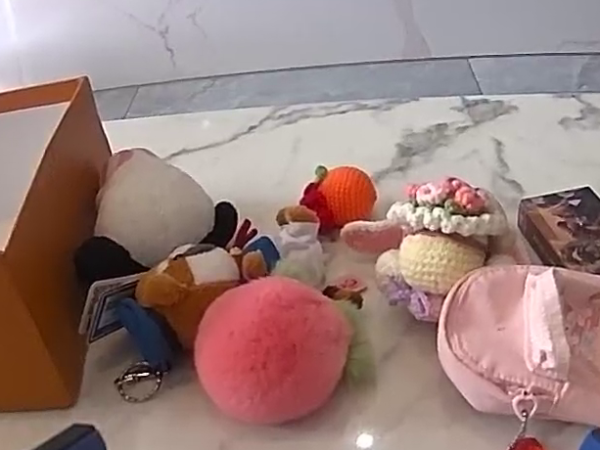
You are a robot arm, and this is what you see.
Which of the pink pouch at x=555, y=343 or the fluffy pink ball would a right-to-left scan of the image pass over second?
the fluffy pink ball
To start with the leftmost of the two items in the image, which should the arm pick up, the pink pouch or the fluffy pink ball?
the fluffy pink ball
